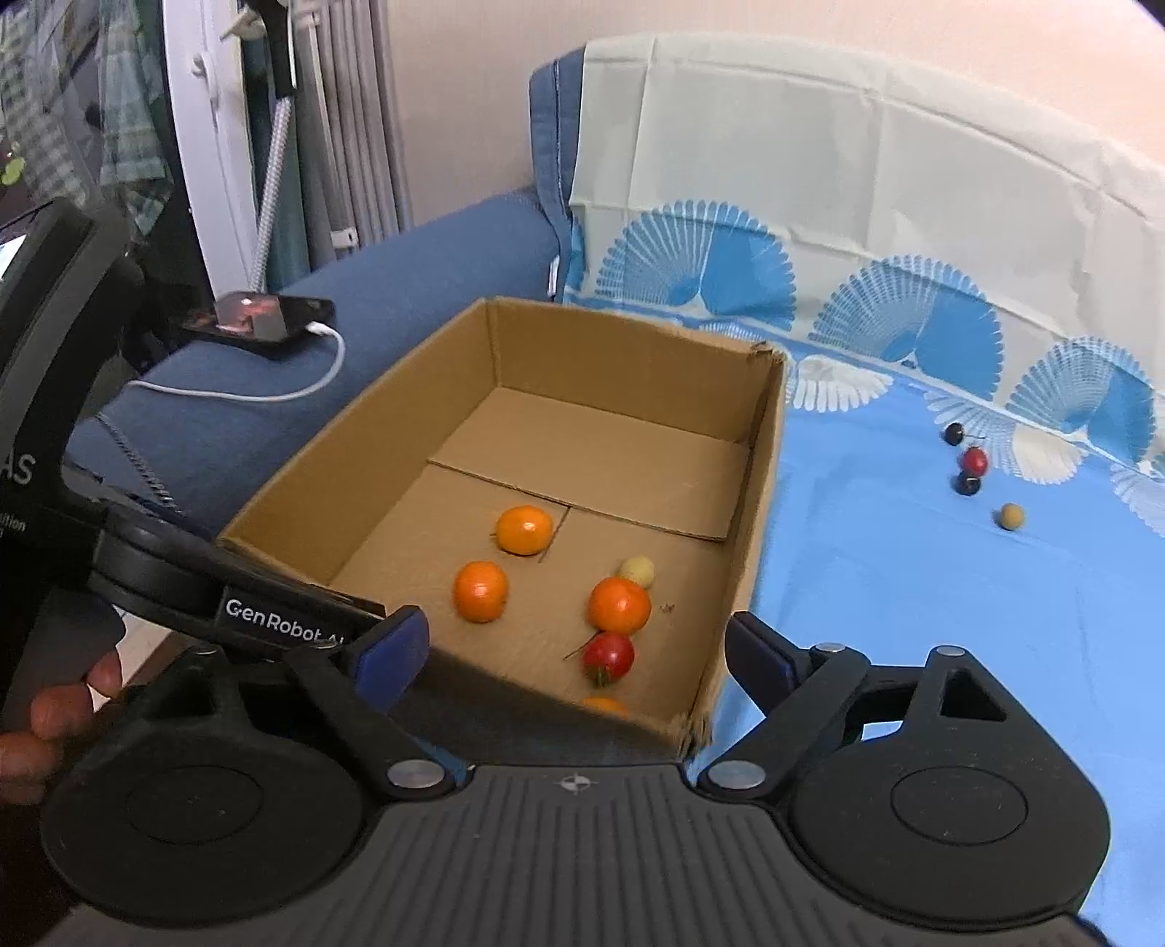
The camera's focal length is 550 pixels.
(1) For the red cherry tomato @ column 609, row 655 to have a smaller x coordinate than the red berry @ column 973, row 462, which way must the x-axis increase across the image: left or right?
Solution: Right.
(2) In a mirrored, selfie-style preview of this shot, which way from the red berry is the red cherry tomato @ column 609, row 655: right or left?
Solution: Right.
(3) Viewing this photo on a small screen that starts at the top and scrolls down, which of the red cherry tomato @ column 609, row 655 or the red berry comes into view first?
Solution: The red berry.
